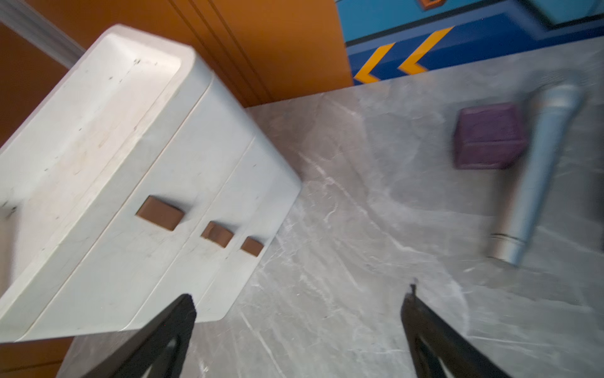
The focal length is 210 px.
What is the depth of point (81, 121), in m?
0.276
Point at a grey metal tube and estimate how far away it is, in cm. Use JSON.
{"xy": [539, 169], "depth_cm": 23.2}
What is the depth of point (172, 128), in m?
0.189
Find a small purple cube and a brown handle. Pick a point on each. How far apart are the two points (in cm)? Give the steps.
Small purple cube: pixel (489, 135), depth: about 24.6 cm
Brown handle: pixel (160, 213), depth: about 20.0 cm
Gap in the image plane: about 36.1 cm
Depth gap = 24.6 - 20.0 = 4.6 cm
Total distance = sqrt(gap in the image plane^2 + depth gap^2) = sqrt(36.1^2 + 4.6^2) = 36.4 cm
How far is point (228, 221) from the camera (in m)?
0.279
